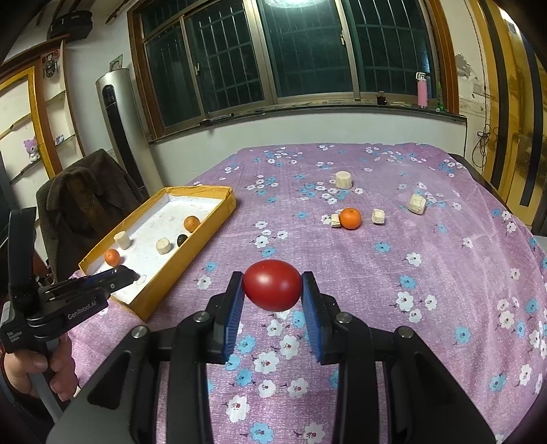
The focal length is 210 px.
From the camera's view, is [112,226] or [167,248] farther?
[112,226]

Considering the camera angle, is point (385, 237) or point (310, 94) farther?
point (310, 94)

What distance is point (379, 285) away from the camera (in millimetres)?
219

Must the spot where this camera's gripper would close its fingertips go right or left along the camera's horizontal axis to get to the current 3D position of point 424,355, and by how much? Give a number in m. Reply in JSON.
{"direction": "right", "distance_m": 0.050}

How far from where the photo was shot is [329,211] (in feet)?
1.178

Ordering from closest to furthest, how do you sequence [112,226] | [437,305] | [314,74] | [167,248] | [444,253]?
[437,305] < [444,253] < [167,248] < [112,226] < [314,74]

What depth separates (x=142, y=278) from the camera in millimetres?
295

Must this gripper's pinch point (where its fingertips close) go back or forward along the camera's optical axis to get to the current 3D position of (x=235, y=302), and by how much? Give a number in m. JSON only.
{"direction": "back", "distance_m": 0.042}

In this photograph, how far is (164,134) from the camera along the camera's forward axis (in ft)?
5.940

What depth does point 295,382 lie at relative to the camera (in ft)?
0.489

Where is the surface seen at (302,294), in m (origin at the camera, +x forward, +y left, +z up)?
(0.105, -0.016, -0.037)

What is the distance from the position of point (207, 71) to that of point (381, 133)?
1.494 m

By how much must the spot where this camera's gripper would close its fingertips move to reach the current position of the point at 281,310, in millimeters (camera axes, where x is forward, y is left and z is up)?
(-23, -4, -9)

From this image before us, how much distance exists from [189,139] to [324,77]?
1230 mm

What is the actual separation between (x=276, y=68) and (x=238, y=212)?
135.8 cm

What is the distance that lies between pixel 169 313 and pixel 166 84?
222.2cm

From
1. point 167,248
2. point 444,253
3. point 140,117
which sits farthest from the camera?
point 140,117

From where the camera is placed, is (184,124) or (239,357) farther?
(184,124)

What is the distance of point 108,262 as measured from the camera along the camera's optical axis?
309 millimetres

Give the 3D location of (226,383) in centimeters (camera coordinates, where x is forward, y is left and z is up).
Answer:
(15.6, 4.3, -15.1)

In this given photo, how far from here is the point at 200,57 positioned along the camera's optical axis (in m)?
1.308

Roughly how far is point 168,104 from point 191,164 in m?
0.727

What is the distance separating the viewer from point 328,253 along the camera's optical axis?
0.920ft

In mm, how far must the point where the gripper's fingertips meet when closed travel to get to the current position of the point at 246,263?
171

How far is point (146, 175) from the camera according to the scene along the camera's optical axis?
1.711m

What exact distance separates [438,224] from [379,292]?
0.177 metres

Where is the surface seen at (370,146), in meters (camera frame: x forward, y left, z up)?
(0.609, -0.332, 0.261)
